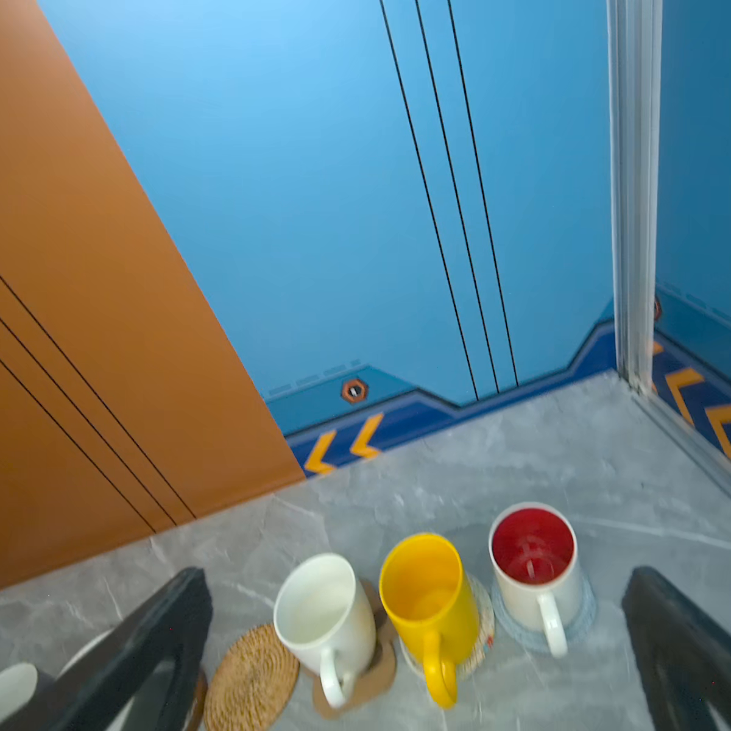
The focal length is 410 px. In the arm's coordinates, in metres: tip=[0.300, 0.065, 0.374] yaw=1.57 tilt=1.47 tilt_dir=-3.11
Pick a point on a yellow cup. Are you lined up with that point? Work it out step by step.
Yellow cup: at (425, 596)
Going straight down, the gripper lands: below the picture
Error right in the picture ≈ -0.093 m
Error up in the picture ≈ 0.193 m
Picture right, in the arm's axes = (cos(yaw), sin(yaw)) = (cos(1.57), sin(1.57)) = (0.001, 1.000)
Picture up, in the arm's axes = (-sin(yaw), cos(yaw)) = (-1.000, 0.001)
Move = error right · picture right + error up · picture up = -0.093 · (0.001, 1.000) + 0.193 · (-1.000, 0.001) = (-0.193, -0.093) m
Target = tip + move = (0.300, 0.065) + (-0.193, -0.093) = (0.107, -0.028) m
Distance to move = √((-0.193)² + (-0.093)²) = 0.214 m
Lined up (within 0.02 m)? 0.214 ≥ 0.02, so no
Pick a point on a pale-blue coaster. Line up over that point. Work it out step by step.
Pale-blue coaster: at (580, 624)
Going straight down, the gripper lands: below the picture
Error right in the picture ≈ 0.059 m
Error up in the picture ≈ 0.154 m
Picture right, in the arm's axes = (cos(yaw), sin(yaw)) = (cos(1.57), sin(1.57)) = (0.001, 1.000)
Picture up, in the arm's axes = (-sin(yaw), cos(yaw)) = (-1.000, 0.001)
Move = error right · picture right + error up · picture up = 0.059 · (0.001, 1.000) + 0.154 · (-1.000, 0.001) = (-0.154, 0.059) m
Target = tip + move = (0.300, 0.065) + (-0.154, 0.059) = (0.146, 0.124) m
Distance to move = √((-0.154)² + 0.059²) = 0.165 m
Lined up before the move (within 0.02 m)? 0.165 ≥ 0.02, so no
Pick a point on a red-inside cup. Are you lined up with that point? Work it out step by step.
Red-inside cup: at (535, 563)
Going straight down, the gripper lands: below the picture
Error right in the picture ≈ 0.030 m
Error up in the picture ≈ 0.209 m
Picture right, in the arm's axes = (cos(yaw), sin(yaw)) = (cos(1.57), sin(1.57)) = (0.001, 1.000)
Picture up, in the arm's axes = (-sin(yaw), cos(yaw)) = (-1.000, 0.001)
Move = error right · picture right + error up · picture up = 0.030 · (0.001, 1.000) + 0.209 · (-1.000, 0.001) = (-0.209, 0.030) m
Target = tip + move = (0.300, 0.065) + (-0.209, 0.030) = (0.091, 0.095) m
Distance to move = √((-0.209)² + 0.030²) = 0.211 m
Lined up (within 0.02 m)? 0.211 ≥ 0.02, so no
